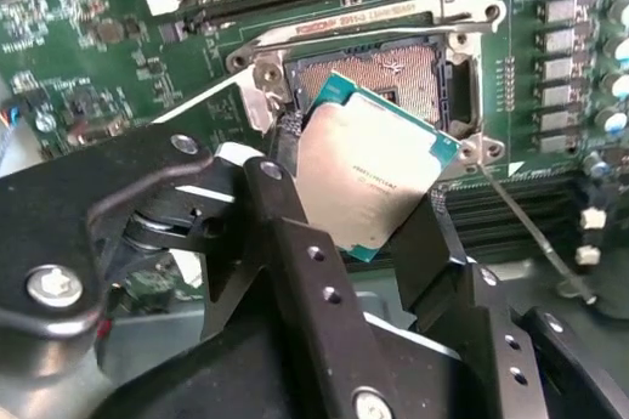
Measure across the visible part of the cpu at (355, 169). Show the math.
Actual size ≈ 4.3 cm
Endpoints: (300, 138), (417, 205)
Size in the image = √((417 - 300)² + (205 - 138)²) = 135 px
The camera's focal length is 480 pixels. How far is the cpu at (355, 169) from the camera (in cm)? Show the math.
Depth = focal length × actual size / size in the image = 480 × 4.3 / 135 = 15.3 cm
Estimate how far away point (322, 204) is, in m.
0.151
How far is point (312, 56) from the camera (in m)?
0.179
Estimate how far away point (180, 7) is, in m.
0.159
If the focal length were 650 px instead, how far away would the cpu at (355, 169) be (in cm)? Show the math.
Depth = focal length × actual size / size in the image = 650 × 4.3 / 135 = 20.7 cm
